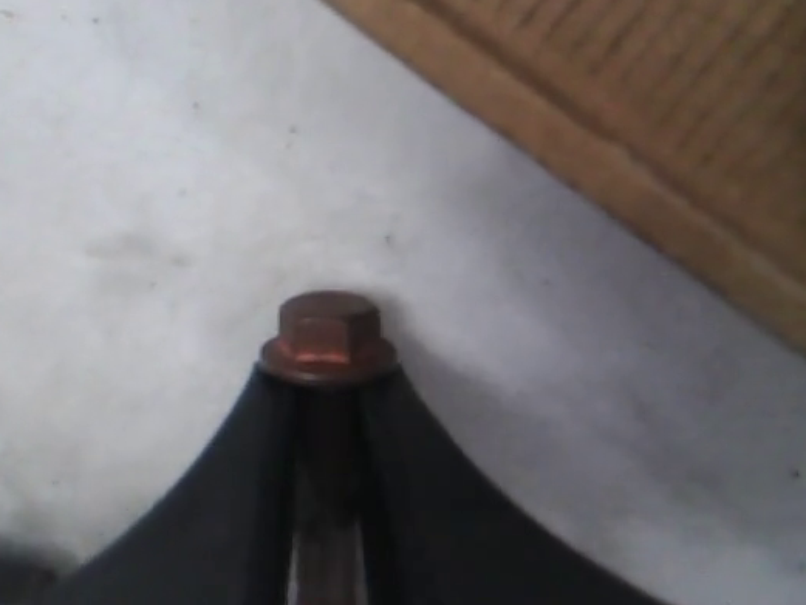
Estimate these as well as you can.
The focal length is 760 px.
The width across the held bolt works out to 18mm.
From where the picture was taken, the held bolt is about 112mm away.
